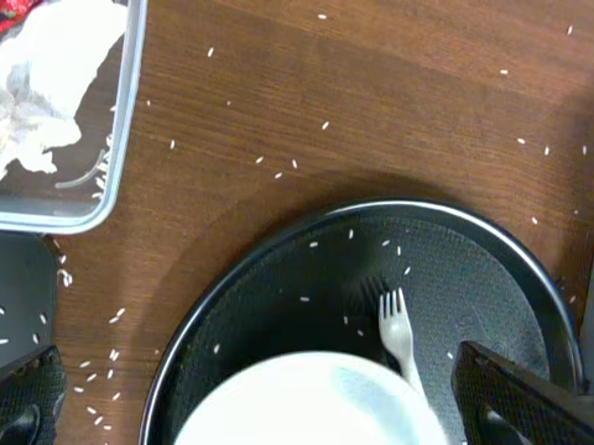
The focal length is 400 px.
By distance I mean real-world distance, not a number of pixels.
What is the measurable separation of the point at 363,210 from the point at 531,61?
8.05 inches

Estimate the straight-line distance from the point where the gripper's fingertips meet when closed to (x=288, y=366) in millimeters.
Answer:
194

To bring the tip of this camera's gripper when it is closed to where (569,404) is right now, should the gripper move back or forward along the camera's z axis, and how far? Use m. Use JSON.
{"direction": "back", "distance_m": 0.027}

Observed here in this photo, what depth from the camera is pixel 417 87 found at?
0.32 meters

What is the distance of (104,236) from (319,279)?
0.15 m

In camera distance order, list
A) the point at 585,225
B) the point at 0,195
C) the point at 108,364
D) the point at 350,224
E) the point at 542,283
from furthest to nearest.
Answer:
1. the point at 585,225
2. the point at 542,283
3. the point at 350,224
4. the point at 108,364
5. the point at 0,195

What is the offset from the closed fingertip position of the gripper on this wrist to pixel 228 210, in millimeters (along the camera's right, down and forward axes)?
(-39, -42, 185)

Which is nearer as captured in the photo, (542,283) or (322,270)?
(322,270)

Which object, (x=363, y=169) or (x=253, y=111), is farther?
(x=363, y=169)

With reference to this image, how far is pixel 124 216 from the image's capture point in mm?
259

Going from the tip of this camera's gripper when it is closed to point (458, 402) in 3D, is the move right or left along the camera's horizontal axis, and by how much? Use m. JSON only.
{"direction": "right", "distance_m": 0.048}

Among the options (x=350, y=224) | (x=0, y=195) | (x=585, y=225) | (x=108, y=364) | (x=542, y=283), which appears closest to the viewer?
(x=0, y=195)

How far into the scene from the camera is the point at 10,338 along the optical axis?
0.24 m

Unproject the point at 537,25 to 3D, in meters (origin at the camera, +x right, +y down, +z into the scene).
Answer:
(0.201, -0.166, 0.354)

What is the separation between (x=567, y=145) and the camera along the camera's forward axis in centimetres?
37.0

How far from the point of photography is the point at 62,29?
226 mm

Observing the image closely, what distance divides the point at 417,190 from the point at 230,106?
15.9 centimetres

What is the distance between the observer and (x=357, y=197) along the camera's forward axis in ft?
1.02

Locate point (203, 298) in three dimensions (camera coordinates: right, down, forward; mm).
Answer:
(-61, 50, 259)

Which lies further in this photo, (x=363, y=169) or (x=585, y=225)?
(x=585, y=225)

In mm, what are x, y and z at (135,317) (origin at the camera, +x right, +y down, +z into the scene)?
(-110, 64, 264)

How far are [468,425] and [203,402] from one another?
0.675ft

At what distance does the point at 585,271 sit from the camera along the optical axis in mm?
383

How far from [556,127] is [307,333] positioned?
27.9 centimetres

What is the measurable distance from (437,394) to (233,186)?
0.24 m

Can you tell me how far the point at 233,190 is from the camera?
28.1 centimetres

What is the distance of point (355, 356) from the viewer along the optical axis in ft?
1.01
